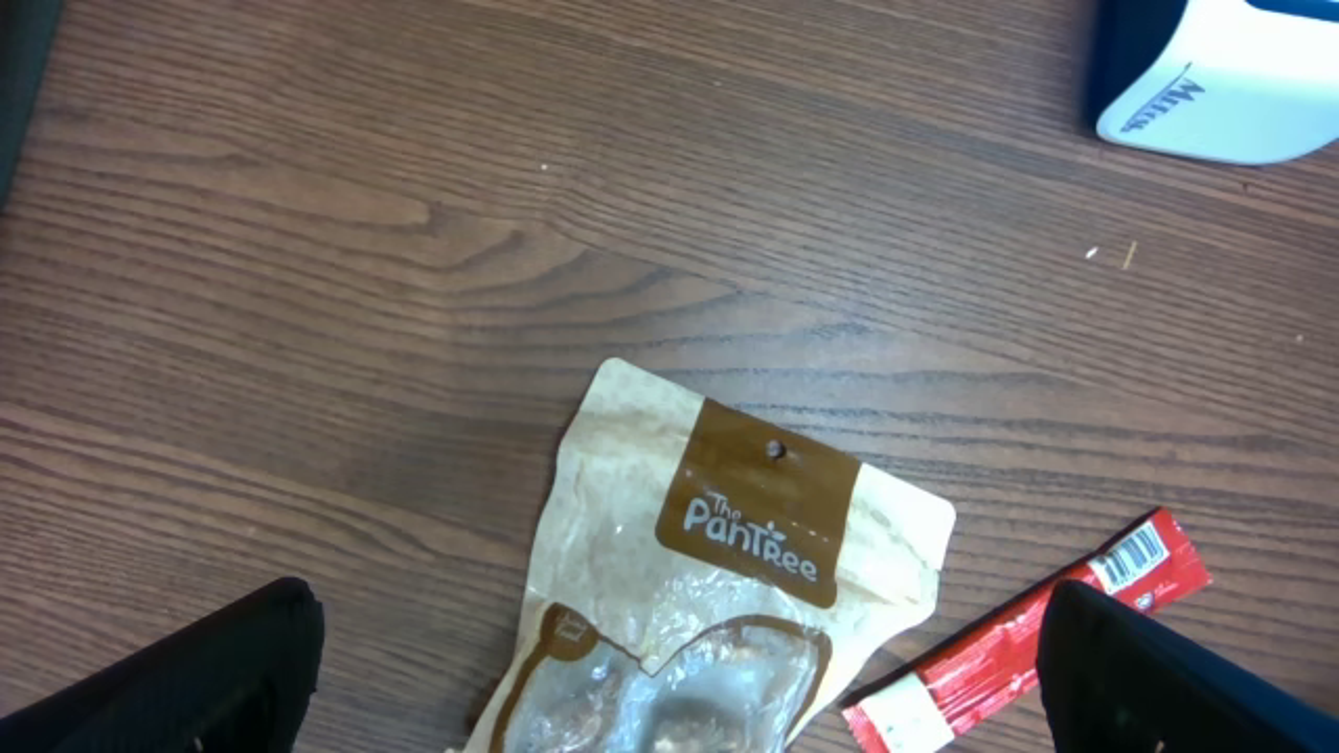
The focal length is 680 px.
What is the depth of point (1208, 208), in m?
0.29
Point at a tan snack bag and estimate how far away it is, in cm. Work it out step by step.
Location: (737, 555)
Edges: (532, 552), (867, 657)
Apparent size = sqrt((867 - 532)^2 + (657 - 552)^2) = 351 px
Real size: about 13.6 cm
Depth = focal length * real size / apparent size = 680 * 13.6 / 351 = 26.3 cm
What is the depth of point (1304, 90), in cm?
24.3
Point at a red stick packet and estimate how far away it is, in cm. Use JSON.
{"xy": [965, 680], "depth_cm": 26.6}
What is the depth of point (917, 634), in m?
0.28
